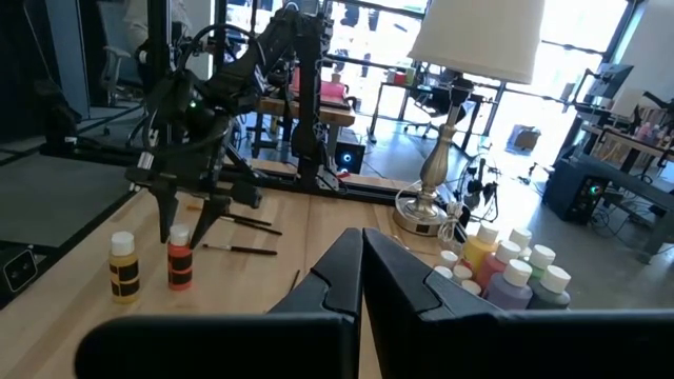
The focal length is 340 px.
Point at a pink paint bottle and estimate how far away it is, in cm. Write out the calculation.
Position in the image: (495, 263)
Edge pixels: (477, 281), (516, 243)
Size in the image = sqrt((516 - 477)^2 + (281 - 243)^2) = 54 px
Physical size: about 7.6 cm
Distance from the camera = focal length * physical size / size in the image = 340 * 7.6 / 54 = 47.9 cm
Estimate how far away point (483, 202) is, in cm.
291.8
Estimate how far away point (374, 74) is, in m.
4.202
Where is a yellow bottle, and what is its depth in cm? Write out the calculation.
Position in the image: (480, 245)
Edge pixels: (464, 265), (494, 228)
Size in the image = sqrt((494 - 464)^2 + (265 - 228)^2) = 48 px
Physical size: about 7.1 cm
Distance from the camera = focal length * physical size / size in the image = 340 * 7.1 / 48 = 50.3 cm
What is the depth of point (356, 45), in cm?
414.0
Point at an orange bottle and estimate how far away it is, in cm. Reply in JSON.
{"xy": [179, 242], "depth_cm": 47.1}
